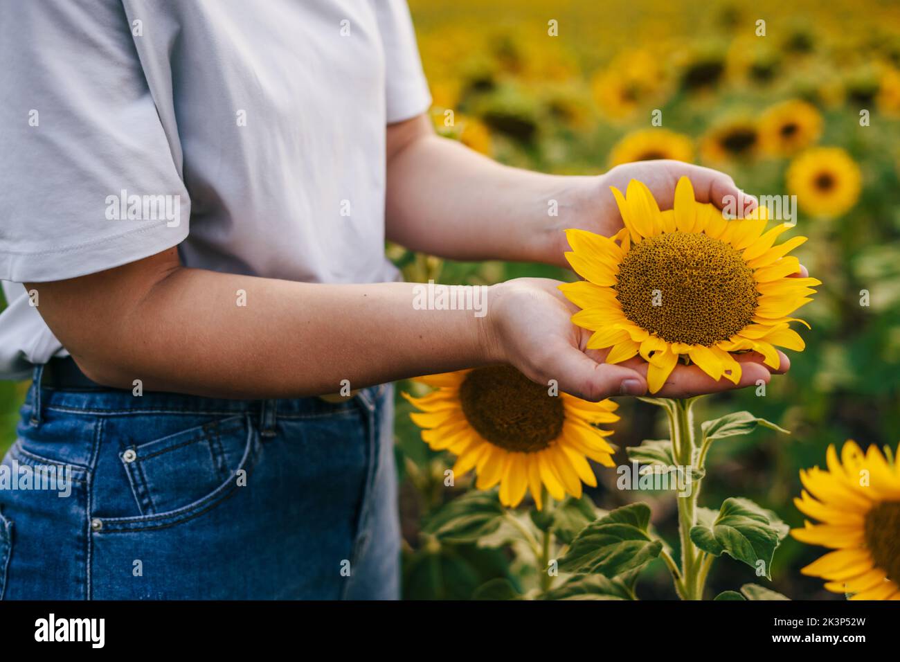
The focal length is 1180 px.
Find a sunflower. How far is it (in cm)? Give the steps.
Location: (686, 285)
Edge pixels: (572, 267), (810, 300)
Apparent span = √((810 − 572)² + (300 − 267)²) = 240 px
Physical span ≈ 15.5 cm
Depth = focal length × physical span / apparent span = 1180 × 15.5 / 240 = 76.2 cm
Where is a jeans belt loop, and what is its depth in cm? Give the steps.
Location: (36, 395)
Edge pixels: (34, 425), (39, 365)
Apparent span = √((39 − 34)² + (425 − 365)²) = 60 px
Physical span ≈ 4.2 cm
Depth = focal length × physical span / apparent span = 1180 × 4.2 / 60 = 82.6 cm
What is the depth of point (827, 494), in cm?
79.7
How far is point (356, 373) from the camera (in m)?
0.774
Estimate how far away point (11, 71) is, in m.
0.686
